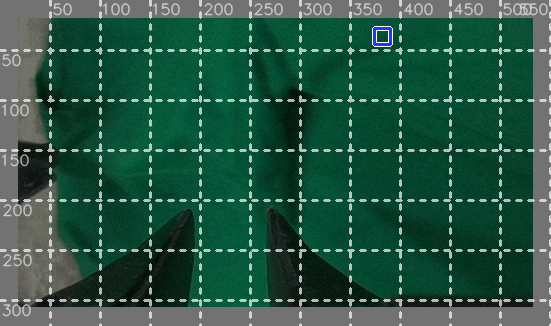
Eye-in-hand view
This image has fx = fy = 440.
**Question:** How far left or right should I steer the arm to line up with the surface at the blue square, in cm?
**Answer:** 4.6 right

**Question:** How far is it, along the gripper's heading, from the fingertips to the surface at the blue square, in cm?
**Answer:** 3.4

